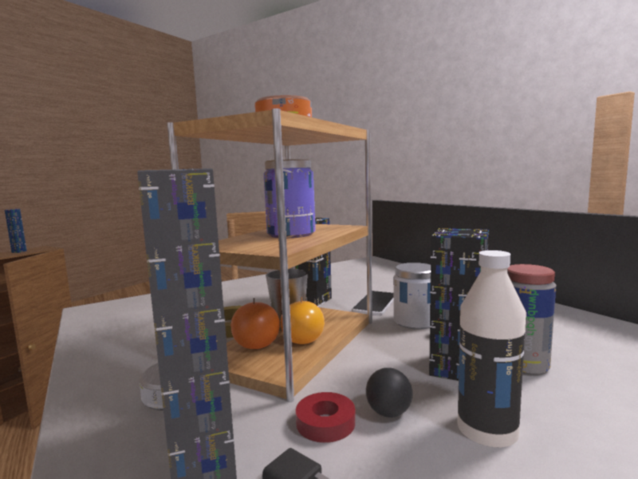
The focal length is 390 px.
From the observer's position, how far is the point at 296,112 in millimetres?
555

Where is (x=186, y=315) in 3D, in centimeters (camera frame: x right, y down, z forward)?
(-10.0, 5.7, 29.4)

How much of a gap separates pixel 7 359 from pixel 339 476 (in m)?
2.101

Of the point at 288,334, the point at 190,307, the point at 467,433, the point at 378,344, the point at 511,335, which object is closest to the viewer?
the point at 190,307

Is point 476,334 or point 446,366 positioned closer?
point 476,334

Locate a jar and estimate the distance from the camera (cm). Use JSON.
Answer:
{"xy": [411, 295], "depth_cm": 72.0}

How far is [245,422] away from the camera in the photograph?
1.554ft

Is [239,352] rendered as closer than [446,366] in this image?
No

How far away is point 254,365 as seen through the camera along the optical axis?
58.1 centimetres

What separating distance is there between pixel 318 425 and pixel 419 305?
1.156 ft

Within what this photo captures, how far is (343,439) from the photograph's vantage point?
438mm

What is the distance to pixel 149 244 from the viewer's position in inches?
10.99

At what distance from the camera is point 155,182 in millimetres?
274

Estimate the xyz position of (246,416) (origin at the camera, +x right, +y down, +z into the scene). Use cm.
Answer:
(-9.0, 22.0, 48.6)

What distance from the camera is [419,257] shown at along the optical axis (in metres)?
1.200

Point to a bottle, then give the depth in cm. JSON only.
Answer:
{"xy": [491, 355], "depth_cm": 40.2}

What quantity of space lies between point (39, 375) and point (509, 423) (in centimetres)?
193.7

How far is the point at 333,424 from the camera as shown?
0.435 meters

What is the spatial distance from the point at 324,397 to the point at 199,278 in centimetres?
27.5
